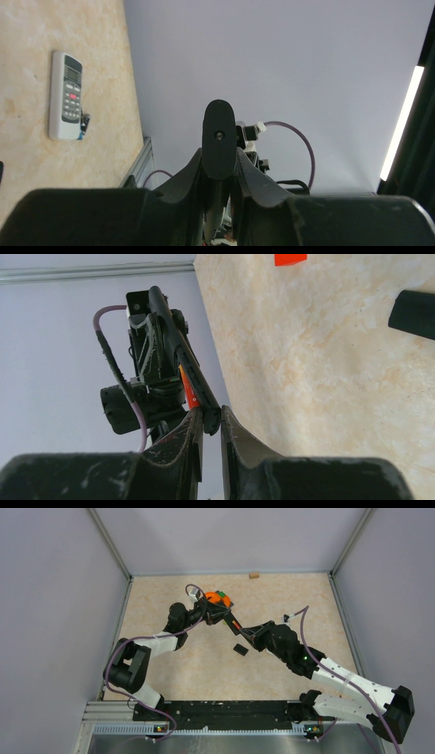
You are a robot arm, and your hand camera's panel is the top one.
How big is the white remote at (x=65, y=95) along its longest side?
approx. 131 millimetres
Is the white remote at (x=65, y=95) small enough across to fit a 100 millimetres opening? True or false?
true
Need depth of the white remote at (x=65, y=95) from the camera.
approx. 331 millimetres
